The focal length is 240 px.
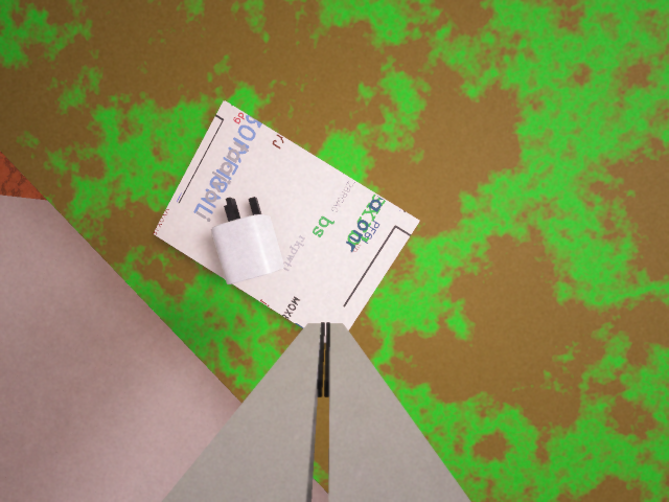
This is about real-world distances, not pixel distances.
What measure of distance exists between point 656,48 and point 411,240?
9.73 inches

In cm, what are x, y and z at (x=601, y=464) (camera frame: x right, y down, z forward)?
(24.7, 19.8, 22.0)

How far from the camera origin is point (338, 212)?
0.204 meters

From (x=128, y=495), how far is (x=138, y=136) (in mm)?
549

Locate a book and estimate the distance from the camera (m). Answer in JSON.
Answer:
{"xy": [305, 212], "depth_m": 0.206}

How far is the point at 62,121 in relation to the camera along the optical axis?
0.758 ft

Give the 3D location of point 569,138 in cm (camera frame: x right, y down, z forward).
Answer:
(19.9, -9.5, 20.2)

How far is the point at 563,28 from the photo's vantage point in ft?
0.646

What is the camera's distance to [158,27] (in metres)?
0.219

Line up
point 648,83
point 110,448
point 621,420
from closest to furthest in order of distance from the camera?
point 648,83
point 621,420
point 110,448

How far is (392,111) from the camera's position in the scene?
0.210m

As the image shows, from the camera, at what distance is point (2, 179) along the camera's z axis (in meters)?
0.934

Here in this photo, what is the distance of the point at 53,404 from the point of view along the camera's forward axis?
1.299 feet

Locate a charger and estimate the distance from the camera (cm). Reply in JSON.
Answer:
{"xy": [247, 244], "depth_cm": 17.6}

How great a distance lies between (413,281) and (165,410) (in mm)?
616

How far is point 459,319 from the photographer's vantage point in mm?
219

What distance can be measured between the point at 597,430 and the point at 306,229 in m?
0.322

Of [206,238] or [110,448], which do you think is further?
[110,448]

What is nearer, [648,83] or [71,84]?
[648,83]
